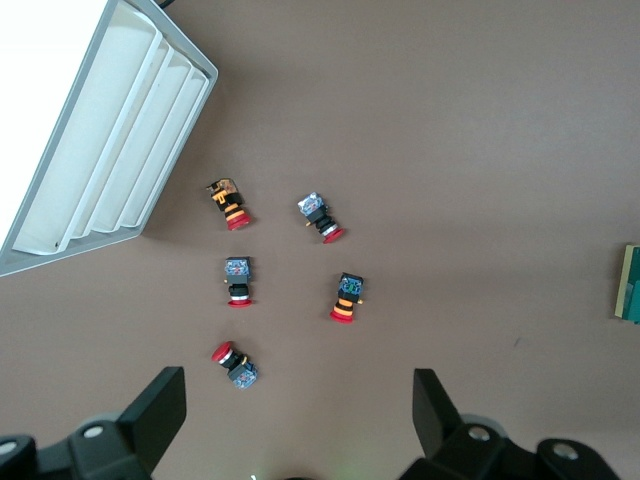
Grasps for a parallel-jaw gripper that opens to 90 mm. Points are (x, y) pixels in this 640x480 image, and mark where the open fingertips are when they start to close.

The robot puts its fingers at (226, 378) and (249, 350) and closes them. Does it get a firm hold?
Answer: Yes

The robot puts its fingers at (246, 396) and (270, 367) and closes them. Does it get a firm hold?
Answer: No

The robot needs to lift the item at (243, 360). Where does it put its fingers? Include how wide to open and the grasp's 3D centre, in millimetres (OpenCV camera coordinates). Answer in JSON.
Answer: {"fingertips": [[217, 369], [255, 354]], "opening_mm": 70, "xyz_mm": [-145, 198, 648]}

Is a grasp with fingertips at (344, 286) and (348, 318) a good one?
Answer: No

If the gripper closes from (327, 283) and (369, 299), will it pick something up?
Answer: Yes

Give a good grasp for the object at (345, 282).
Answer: [[331, 292], [364, 301]]

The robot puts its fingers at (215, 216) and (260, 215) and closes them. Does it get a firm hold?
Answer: Yes

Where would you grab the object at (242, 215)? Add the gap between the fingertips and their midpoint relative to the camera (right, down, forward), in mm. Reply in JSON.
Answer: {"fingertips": [[217, 211], [245, 195]], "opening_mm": 50, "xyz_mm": [-142, -63, 602]}

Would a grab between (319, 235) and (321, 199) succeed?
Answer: No

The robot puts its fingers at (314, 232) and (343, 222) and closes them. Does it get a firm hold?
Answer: Yes

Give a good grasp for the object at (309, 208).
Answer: [[306, 226], [334, 208]]

